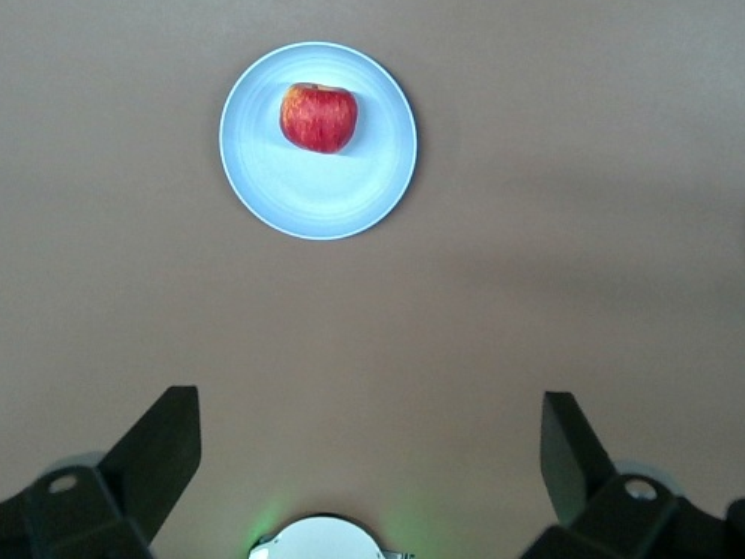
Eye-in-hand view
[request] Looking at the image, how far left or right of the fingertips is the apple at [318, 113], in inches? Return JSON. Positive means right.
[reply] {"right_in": -2.8}
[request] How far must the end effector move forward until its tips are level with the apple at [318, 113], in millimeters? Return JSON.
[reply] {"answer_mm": 375}
